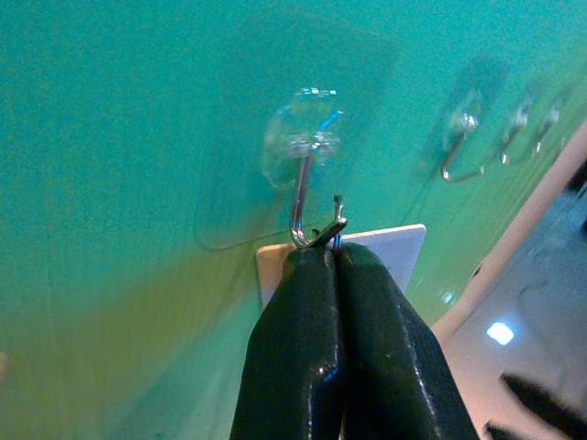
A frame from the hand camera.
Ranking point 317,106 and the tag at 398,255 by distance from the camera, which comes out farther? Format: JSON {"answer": "tag at 398,255"}
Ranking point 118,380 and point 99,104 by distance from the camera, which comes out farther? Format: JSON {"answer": "point 118,380"}
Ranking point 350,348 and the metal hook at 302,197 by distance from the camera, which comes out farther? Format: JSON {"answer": "metal hook at 302,197"}
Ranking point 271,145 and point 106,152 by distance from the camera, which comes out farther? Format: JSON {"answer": "point 271,145"}
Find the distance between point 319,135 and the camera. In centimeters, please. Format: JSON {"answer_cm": 10.4}
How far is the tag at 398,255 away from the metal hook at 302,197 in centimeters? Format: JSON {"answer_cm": 5.5}
